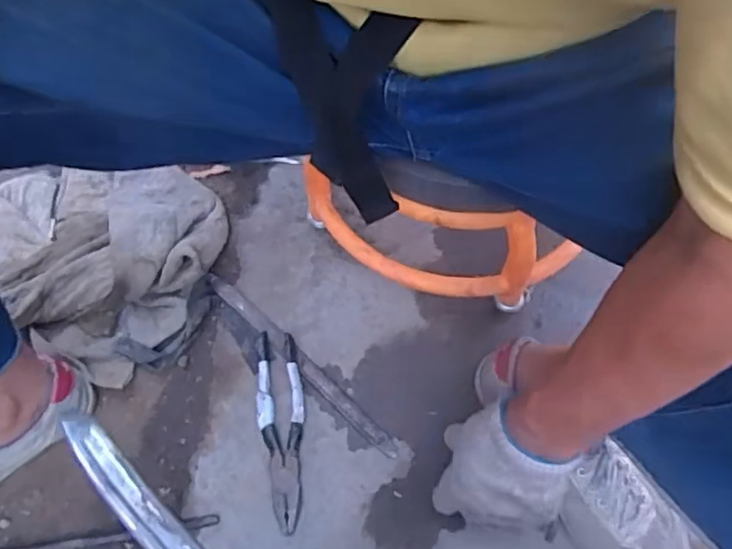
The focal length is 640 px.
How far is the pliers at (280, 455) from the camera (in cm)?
65.8
